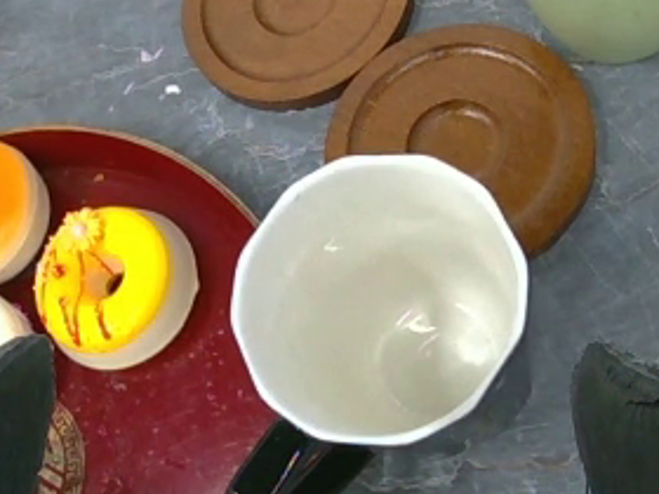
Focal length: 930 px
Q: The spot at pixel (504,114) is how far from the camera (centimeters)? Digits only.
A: 37.1
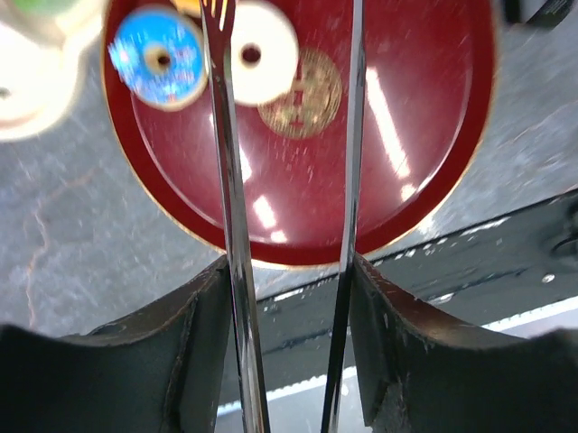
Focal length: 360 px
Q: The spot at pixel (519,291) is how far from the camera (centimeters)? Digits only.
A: 35.7
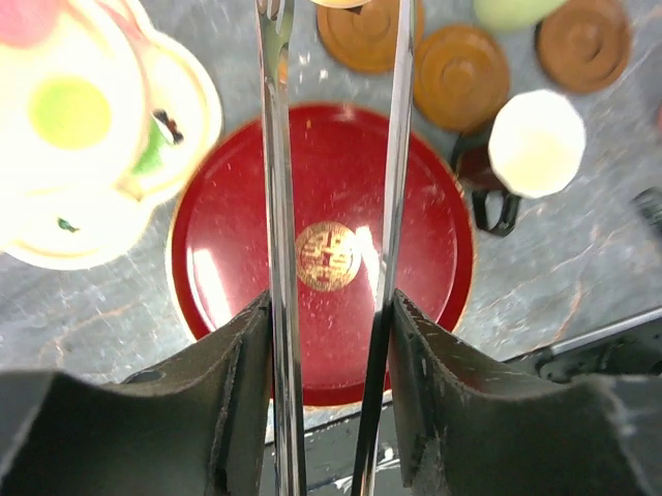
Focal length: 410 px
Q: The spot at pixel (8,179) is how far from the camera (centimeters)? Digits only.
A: 25.5
